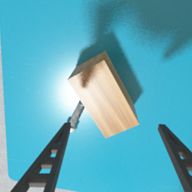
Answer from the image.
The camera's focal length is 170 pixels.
Tell me if the bolt is further right than the fingers.
A: Yes
B: No
B
how far should the hand go to the side and up or down to be in front of the block
Left 0.8 cm, then up 0.7 cm
Along the viewing direction, how far away is the block?
A: 31.9 cm
B: 16.3 cm
B
How much more must the gripper move forward for its fingers to be level with the bolt?
A: 4.6 cm
B: 6.7 cm
B
